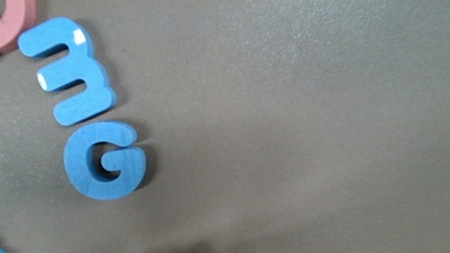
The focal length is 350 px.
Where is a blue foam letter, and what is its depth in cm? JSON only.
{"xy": [51, 36], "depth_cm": 12.5}
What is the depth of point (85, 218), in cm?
14.9
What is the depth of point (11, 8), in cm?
12.2
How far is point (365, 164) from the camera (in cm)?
14.3
